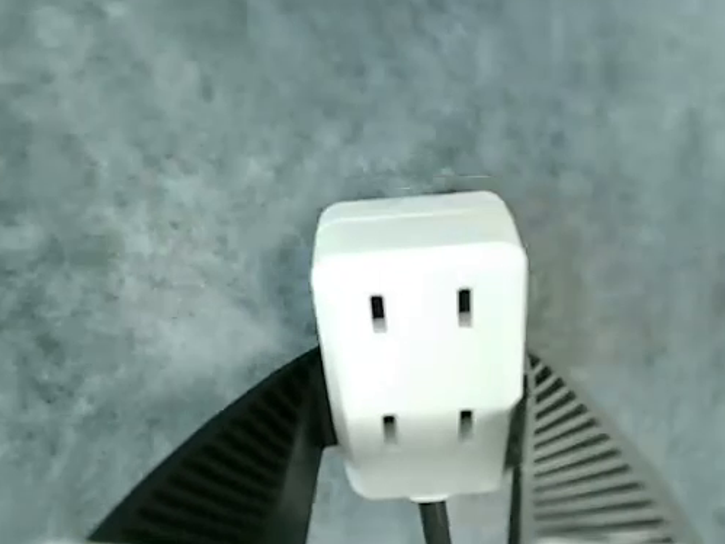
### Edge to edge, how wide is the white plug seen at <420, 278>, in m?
0.031 m

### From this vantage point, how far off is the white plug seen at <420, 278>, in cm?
9.5 cm

